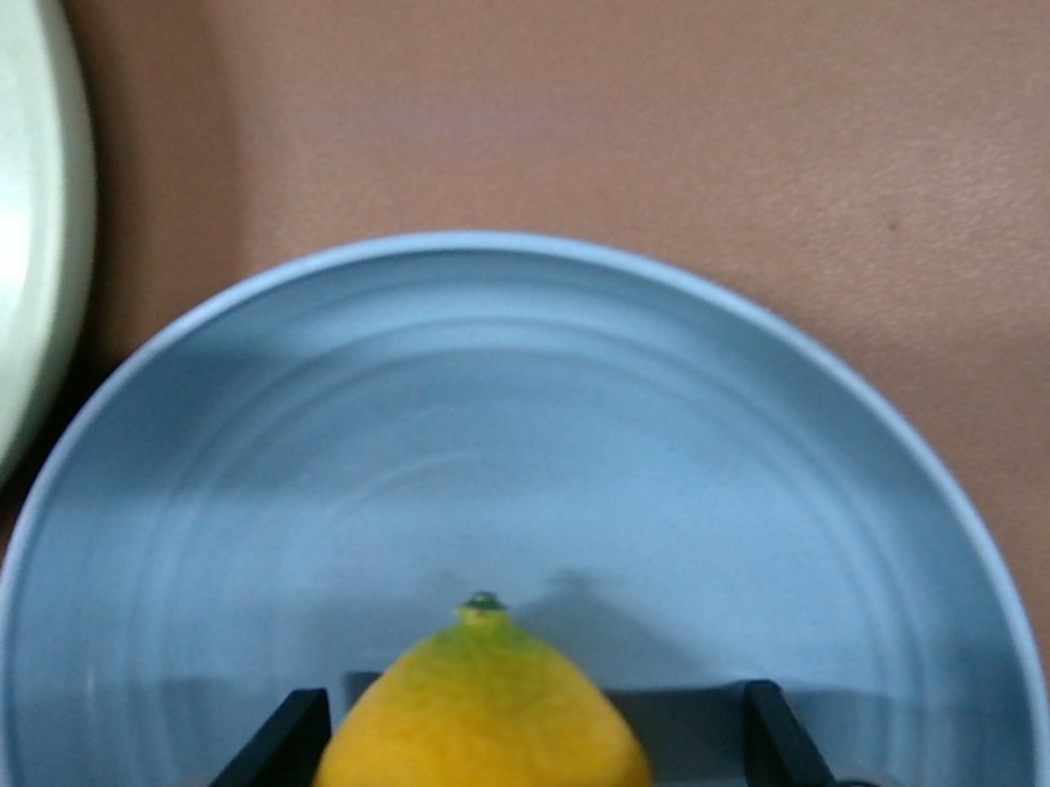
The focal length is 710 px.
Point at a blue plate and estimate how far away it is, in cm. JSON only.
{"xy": [544, 398], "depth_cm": 13.1}
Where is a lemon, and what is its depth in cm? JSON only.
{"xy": [480, 762], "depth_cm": 10.4}
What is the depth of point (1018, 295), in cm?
12.8
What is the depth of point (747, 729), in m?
0.142
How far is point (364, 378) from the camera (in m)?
0.132
